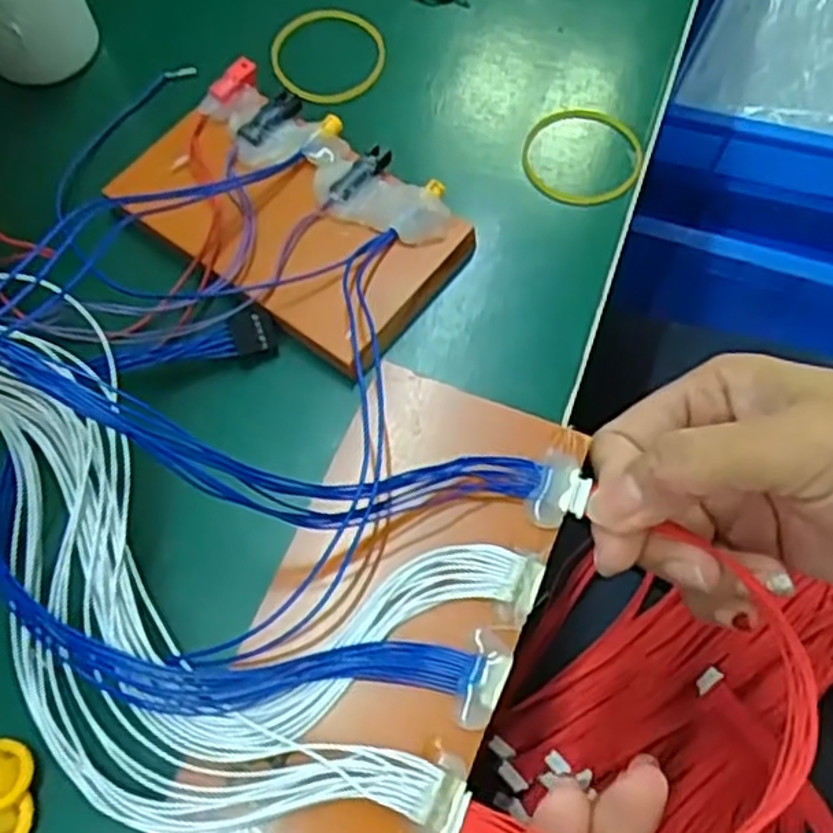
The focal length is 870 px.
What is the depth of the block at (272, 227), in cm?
32.0
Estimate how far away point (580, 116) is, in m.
0.336
